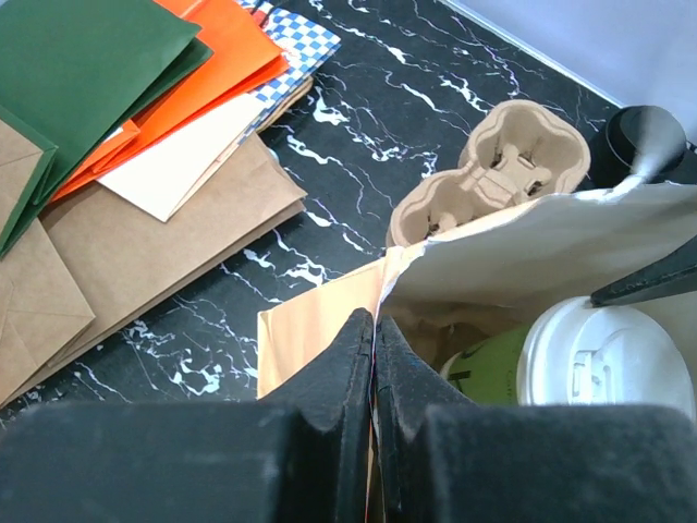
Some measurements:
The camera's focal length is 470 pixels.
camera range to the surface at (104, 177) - 17.0 in
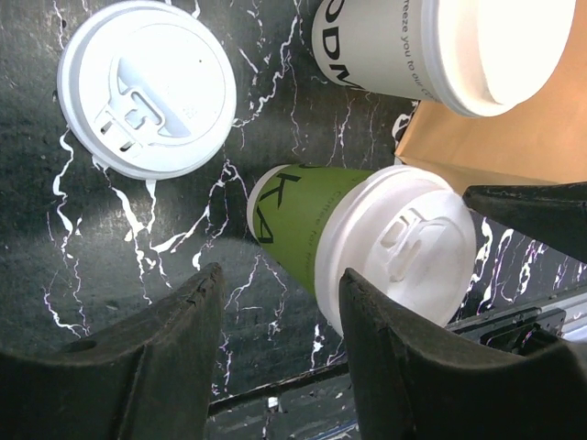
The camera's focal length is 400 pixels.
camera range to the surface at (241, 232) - 10.4 in
